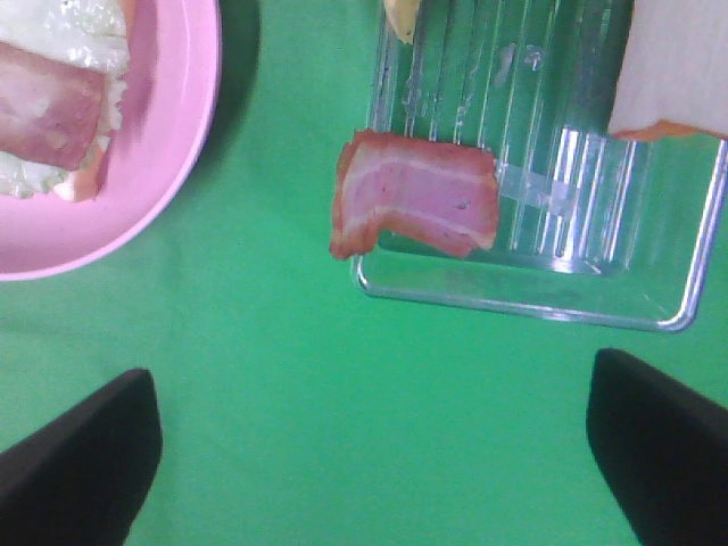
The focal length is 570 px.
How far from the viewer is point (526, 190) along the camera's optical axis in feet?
0.859

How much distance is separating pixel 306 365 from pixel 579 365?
13.5 cm

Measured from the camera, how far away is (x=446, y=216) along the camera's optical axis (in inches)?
10.29

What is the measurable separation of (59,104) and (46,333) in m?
0.120

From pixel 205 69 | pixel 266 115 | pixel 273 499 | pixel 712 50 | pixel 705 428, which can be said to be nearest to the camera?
pixel 705 428

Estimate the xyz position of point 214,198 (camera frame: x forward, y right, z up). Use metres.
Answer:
(0.271, -0.071, 0.026)

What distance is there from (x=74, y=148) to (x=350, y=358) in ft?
0.513

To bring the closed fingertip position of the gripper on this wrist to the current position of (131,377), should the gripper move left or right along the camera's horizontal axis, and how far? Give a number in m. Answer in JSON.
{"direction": "left", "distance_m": 0.045}

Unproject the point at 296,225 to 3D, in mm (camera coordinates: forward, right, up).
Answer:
(272, -33, 13)

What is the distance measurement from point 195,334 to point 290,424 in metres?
0.068

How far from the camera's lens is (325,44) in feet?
0.833

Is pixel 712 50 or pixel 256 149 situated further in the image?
pixel 256 149

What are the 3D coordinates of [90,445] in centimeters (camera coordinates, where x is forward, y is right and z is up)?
(9.3, -4.5, -3.1)

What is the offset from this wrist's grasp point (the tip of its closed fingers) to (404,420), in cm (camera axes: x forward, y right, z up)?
(17.2, 2.0, -5.5)

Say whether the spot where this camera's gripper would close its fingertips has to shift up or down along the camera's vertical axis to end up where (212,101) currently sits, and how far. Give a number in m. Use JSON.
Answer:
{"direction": "up", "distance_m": 0.093}

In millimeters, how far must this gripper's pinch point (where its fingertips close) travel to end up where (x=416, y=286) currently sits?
117

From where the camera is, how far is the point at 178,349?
11.36 inches

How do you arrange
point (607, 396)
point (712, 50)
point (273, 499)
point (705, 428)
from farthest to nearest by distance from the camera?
point (273, 499), point (712, 50), point (607, 396), point (705, 428)

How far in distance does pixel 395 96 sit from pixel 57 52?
0.461ft

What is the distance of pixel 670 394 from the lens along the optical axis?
0.097 metres

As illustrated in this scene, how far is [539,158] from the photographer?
259mm

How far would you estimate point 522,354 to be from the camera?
0.925 ft

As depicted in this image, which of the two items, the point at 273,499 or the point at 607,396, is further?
the point at 273,499

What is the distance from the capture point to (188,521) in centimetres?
31.1

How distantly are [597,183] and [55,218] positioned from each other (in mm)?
250

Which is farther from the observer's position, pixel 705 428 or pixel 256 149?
pixel 256 149

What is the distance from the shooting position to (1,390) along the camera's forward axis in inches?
11.70
